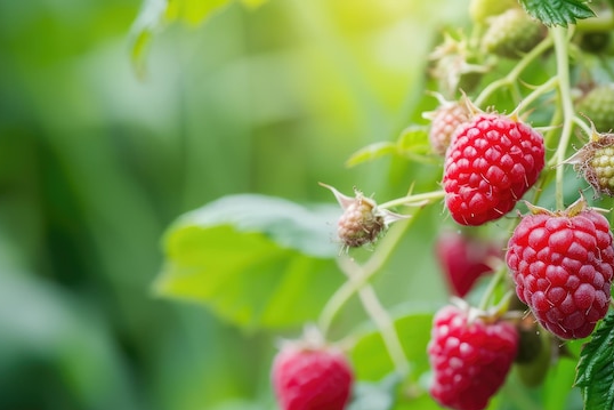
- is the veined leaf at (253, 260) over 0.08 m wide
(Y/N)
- N.
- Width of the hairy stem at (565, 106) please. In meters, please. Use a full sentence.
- The span of the hairy stem at (565, 106) from edge to edge is 0.002 m.
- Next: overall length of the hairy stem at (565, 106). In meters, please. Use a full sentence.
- Along its longest axis, the hairy stem at (565, 106) measures 0.036 m.
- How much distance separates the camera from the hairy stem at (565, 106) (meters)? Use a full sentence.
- Looking through the camera, the hairy stem at (565, 106) is about 0.289 m away.
